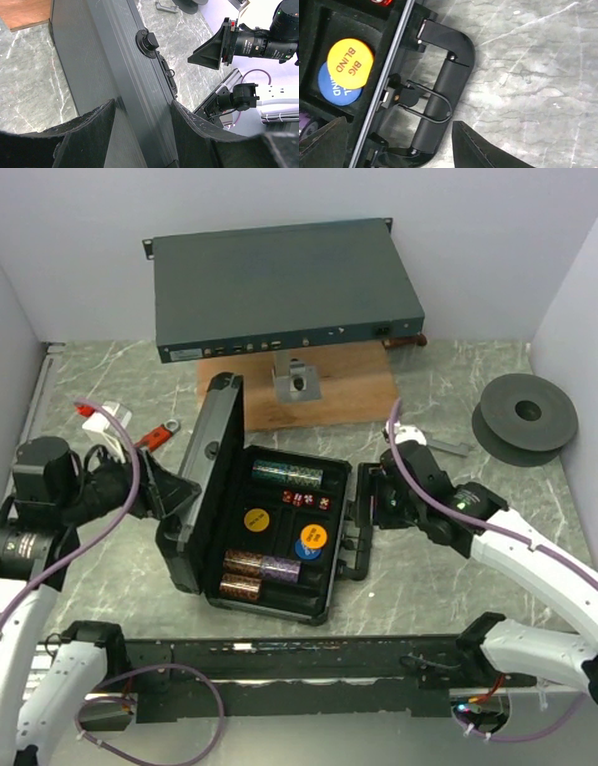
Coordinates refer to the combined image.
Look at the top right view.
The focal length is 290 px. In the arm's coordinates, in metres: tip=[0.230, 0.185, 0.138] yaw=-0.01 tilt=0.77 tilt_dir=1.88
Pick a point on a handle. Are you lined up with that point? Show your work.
Handle: pixel (441, 98)
Going straight down, the gripper lands at: (437, 93)
Gap right in the image ≈ 0.004 m
Gap up in the image ≈ -0.004 m
Image right, in the arm's axes = (cos(yaw), sin(yaw)) = (cos(-0.01), sin(-0.01)) = (1.000, -0.010)
Image up, in the arm's axes = (-sin(yaw), cos(yaw)) = (0.010, 1.000)
Move = gap right × image right + gap up × image up = 0.004 × (1.000, -0.010) + (-0.004) × (0.010, 1.000) = (0.004, -0.004) m
Goal = tip + move = (0.230, 0.185) + (0.004, -0.004) = (0.234, 0.181) m
Length of the move = √(0.004² + (-0.004)²) = 0.006 m
Lined up (within 0.02 m)? 0.006 < 0.02, so yes
